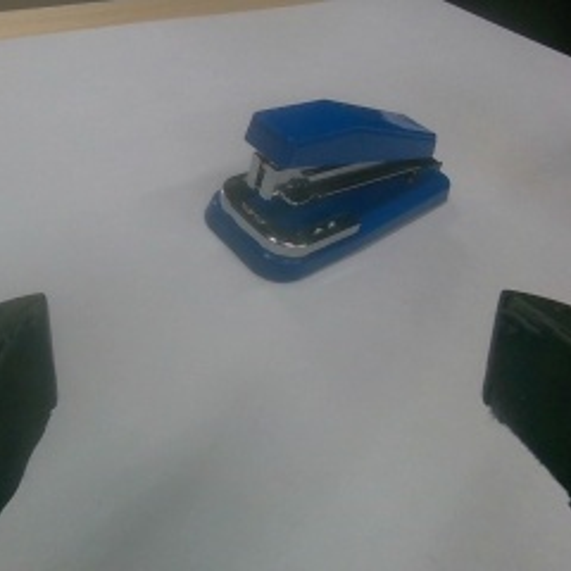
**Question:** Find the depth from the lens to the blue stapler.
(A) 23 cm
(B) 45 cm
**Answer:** A

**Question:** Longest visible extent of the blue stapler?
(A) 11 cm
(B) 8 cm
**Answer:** A

